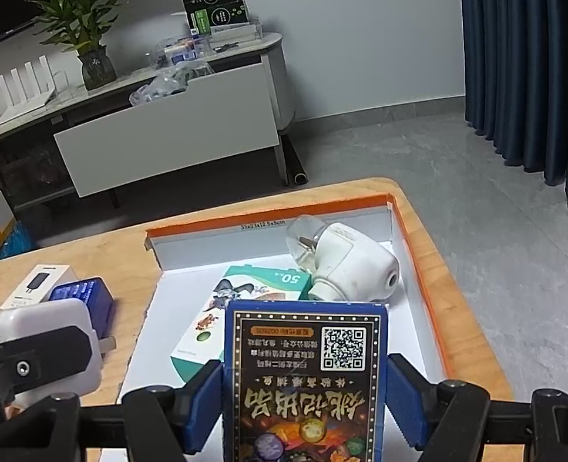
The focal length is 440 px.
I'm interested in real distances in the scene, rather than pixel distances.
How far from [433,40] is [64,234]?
151.6 centimetres

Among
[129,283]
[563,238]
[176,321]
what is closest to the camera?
[176,321]

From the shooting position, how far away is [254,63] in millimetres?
1159

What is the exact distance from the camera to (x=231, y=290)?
1.062 feet

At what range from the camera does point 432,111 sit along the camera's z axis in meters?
1.648

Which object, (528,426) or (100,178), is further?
(100,178)

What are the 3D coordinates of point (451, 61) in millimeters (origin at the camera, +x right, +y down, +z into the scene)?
(641, -670, 1527)

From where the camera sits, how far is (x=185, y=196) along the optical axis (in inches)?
56.52

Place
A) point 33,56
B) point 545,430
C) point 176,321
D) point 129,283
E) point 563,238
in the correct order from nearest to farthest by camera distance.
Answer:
point 545,430 < point 176,321 < point 129,283 < point 563,238 < point 33,56

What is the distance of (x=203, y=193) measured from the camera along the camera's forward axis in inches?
56.39

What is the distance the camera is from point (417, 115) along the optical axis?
1.662 meters

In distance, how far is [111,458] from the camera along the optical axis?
0.814ft

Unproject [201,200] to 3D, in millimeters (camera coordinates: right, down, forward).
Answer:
(-267, -99, 1395)

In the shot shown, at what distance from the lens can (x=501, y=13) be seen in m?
1.074

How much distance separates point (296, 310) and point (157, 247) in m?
0.298

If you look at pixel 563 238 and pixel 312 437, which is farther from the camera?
pixel 563 238

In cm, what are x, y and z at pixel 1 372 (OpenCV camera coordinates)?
(-7.6, 3.6, 9.5)

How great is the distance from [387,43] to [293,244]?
1.376 meters

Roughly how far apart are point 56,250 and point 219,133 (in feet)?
2.291

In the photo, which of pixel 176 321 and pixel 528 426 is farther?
pixel 176 321

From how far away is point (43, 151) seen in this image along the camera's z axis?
1.245 m

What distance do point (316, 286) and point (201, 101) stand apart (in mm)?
900

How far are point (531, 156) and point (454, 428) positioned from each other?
131.2 centimetres
